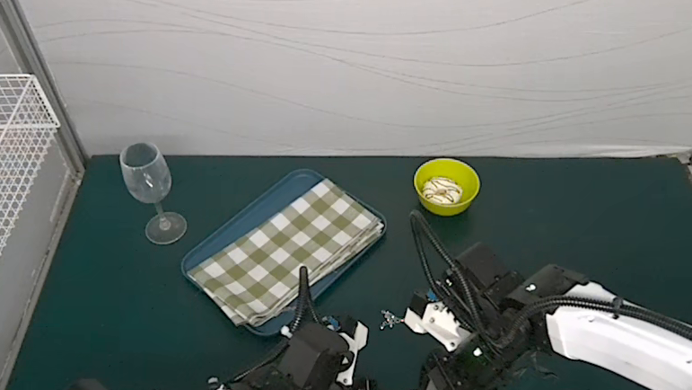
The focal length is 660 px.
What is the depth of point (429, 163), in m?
1.168
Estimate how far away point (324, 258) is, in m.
1.086
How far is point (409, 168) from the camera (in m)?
1.167
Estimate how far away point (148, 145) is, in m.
1.010
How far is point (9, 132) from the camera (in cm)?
70.9
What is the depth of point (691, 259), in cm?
110.5
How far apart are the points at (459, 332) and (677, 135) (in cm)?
70.6
